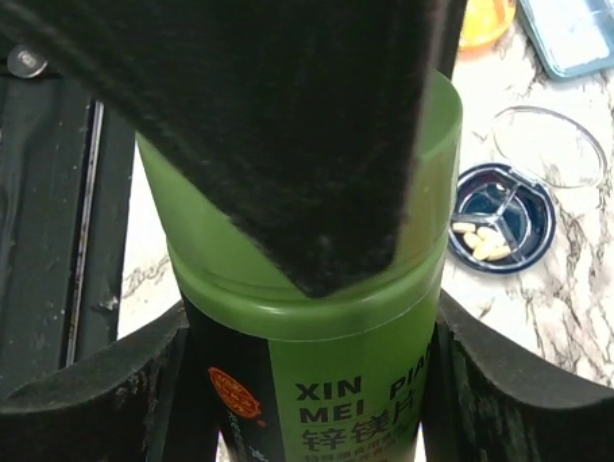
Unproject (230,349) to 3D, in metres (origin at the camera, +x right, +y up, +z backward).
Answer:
(-0.012, -0.019, -0.086)

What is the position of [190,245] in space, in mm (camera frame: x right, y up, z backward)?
(-16, -2, -75)

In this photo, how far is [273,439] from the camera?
9.9 cm

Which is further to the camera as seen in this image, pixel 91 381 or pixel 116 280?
pixel 116 280

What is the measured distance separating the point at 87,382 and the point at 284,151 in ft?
0.174

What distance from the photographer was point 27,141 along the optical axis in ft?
1.295

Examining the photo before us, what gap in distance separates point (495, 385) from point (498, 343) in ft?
0.079

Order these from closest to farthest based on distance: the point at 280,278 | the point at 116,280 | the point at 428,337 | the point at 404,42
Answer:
the point at 404,42 < the point at 280,278 < the point at 428,337 < the point at 116,280

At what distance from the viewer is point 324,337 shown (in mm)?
79

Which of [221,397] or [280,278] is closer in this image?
[280,278]

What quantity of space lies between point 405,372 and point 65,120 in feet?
1.235

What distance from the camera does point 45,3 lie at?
1.76 inches

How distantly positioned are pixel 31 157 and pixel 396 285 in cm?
38.4

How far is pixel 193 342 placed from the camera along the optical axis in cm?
10.6

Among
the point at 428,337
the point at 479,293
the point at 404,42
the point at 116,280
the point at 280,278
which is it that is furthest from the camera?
the point at 116,280

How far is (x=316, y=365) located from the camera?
0.272 feet

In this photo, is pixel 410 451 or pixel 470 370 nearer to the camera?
pixel 470 370

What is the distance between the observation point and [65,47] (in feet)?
0.152

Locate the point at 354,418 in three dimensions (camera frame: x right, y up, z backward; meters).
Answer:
(0.008, -0.033, -0.094)

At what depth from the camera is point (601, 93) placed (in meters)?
0.367

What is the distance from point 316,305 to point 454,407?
3.7 centimetres

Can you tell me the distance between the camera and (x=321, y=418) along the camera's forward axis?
92mm

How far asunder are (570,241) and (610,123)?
9.4 cm
